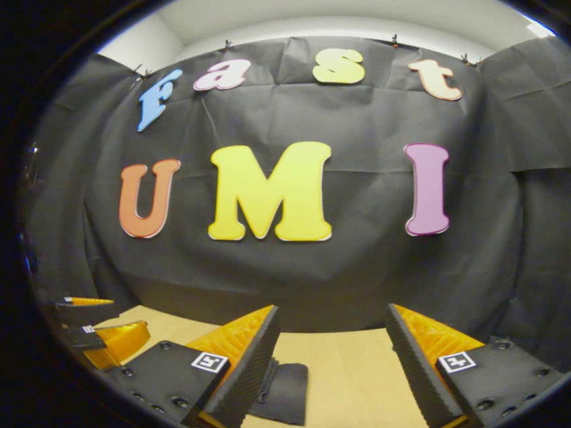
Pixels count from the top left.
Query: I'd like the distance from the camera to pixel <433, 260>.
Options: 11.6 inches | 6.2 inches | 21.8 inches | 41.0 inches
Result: 21.8 inches
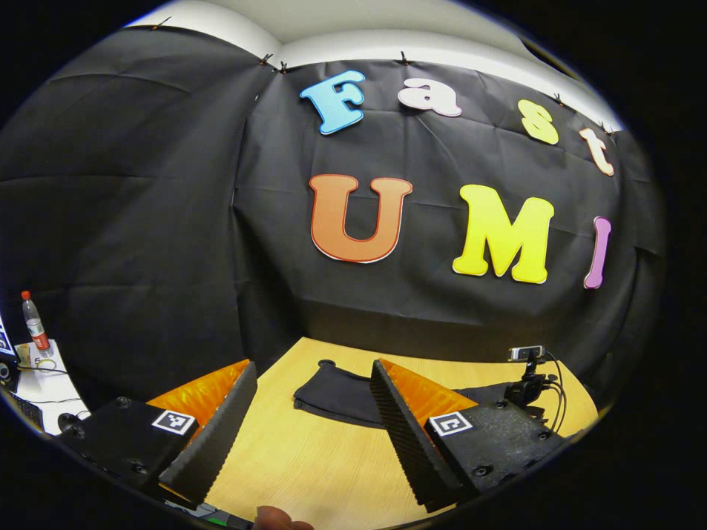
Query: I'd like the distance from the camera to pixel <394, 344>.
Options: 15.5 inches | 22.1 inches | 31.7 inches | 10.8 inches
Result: 31.7 inches
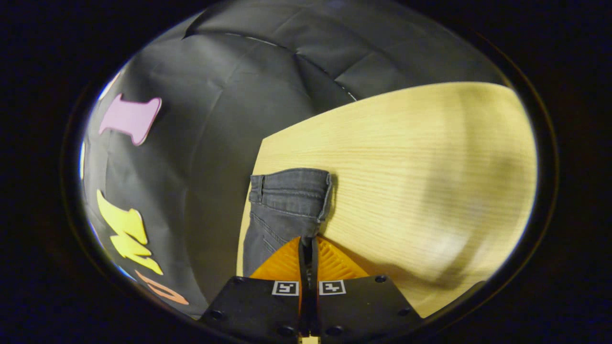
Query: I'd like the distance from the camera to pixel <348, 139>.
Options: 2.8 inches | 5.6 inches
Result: 5.6 inches
